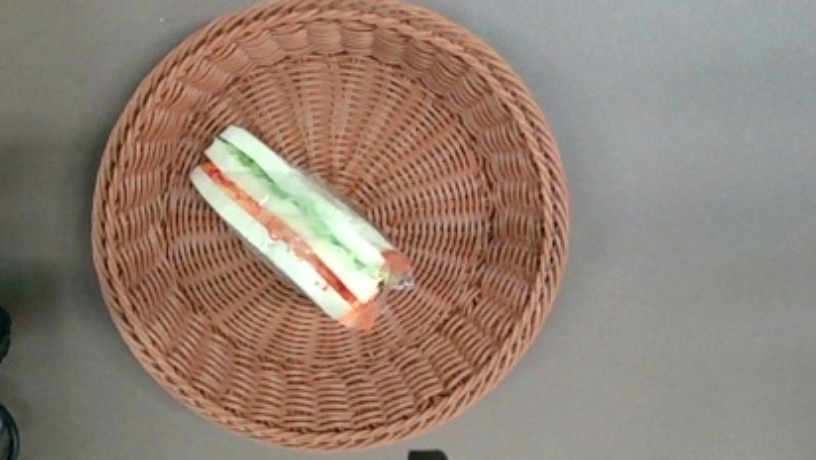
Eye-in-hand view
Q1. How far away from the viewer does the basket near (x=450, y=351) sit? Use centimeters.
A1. Roughly 51.5 cm

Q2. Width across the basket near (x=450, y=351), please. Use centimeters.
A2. Roughly 29.2 cm

